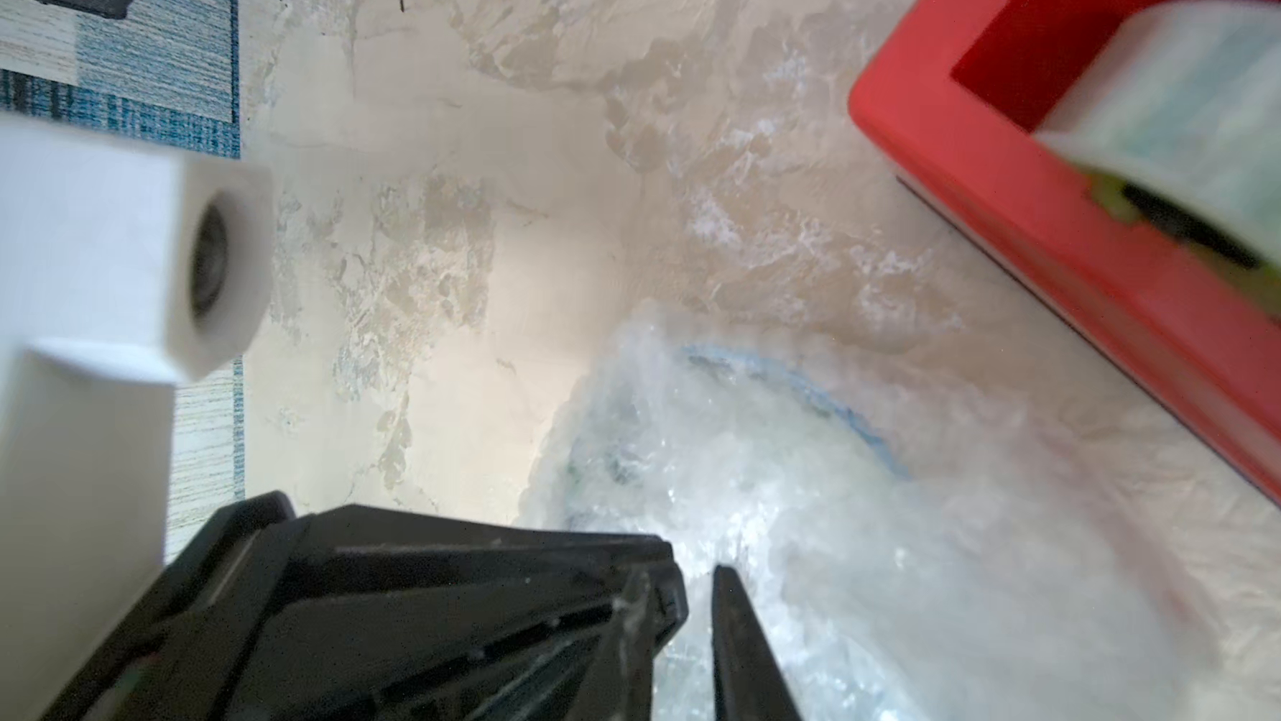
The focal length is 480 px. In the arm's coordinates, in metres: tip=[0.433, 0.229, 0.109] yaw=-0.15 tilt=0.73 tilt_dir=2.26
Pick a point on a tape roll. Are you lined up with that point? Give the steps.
Tape roll: pixel (1218, 118)
Going straight down, the gripper lands at: (828, 480)
Gap right in the picture ≈ 0.074 m
Gap up in the picture ≈ 0.076 m
Picture right, in the arm's axes = (cos(yaw), sin(yaw)) = (cos(-0.15), sin(-0.15)) = (0.989, -0.149)
Picture up, in the arm's axes = (-sin(yaw), cos(yaw)) = (0.149, 0.989)
Move = gap right × picture right + gap up × picture up = 0.074 × (0.989, -0.149) + 0.076 × (0.149, 0.989) = (0.085, 0.064) m
Target = tip + move = (0.433, 0.229) + (0.085, 0.064) = (0.518, 0.293) m
Distance to move = √(0.085² + 0.064²) = 0.106 m
Lined up (within 0.02 m)? 0.106 ≥ 0.02, so no
